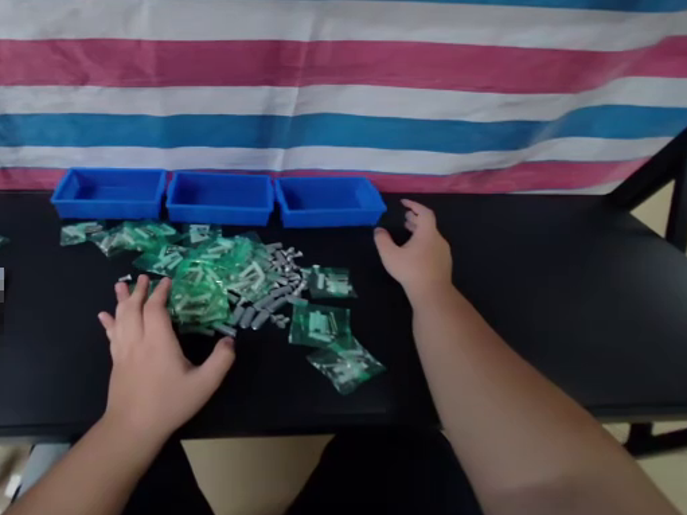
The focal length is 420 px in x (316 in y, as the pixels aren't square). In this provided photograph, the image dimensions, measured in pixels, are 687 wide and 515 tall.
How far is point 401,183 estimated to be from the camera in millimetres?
703

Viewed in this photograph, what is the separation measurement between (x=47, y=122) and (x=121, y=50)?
17.6 cm

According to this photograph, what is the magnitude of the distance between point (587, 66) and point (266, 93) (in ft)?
1.291

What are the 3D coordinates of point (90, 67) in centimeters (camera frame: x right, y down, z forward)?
(-26.9, -26.5, 36.5)

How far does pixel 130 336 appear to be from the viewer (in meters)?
0.398

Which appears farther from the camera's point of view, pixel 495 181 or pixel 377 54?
pixel 495 181

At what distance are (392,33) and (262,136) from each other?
0.231 m

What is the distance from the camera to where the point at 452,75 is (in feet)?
1.654

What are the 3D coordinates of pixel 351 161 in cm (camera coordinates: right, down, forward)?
(1.8, -18.8, 63.8)

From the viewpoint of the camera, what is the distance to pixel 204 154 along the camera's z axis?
1.814ft

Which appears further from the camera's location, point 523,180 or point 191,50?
point 523,180

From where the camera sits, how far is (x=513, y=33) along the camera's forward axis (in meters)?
0.468

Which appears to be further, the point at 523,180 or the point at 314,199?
the point at 523,180

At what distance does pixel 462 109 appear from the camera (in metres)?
0.561

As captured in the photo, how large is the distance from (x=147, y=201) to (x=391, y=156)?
37.2cm

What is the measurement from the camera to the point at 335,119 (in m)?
0.547

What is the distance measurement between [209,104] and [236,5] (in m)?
0.155

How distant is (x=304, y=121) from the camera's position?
537 millimetres

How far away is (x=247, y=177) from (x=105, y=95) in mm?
252

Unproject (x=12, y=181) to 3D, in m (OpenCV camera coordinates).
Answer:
(-0.500, -0.135, 0.541)

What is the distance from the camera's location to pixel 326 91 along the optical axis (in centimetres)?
49.1

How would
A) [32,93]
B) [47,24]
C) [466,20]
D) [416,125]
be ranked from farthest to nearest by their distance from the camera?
[416,125]
[466,20]
[32,93]
[47,24]

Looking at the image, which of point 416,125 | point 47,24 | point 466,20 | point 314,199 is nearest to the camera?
point 47,24
